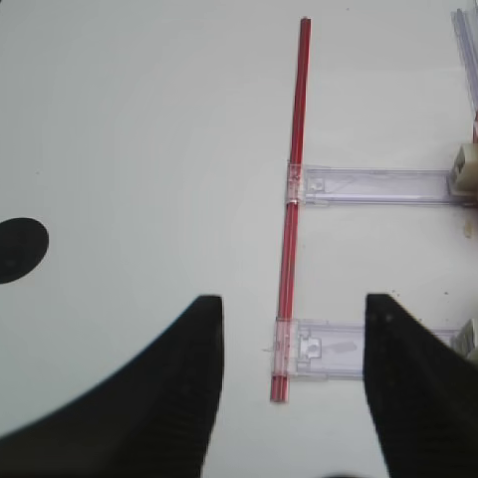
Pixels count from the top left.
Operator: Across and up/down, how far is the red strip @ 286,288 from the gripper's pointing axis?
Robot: 0.2 centimetres to the left, 11.1 centimetres down
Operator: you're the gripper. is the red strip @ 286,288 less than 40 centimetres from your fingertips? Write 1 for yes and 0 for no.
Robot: 1
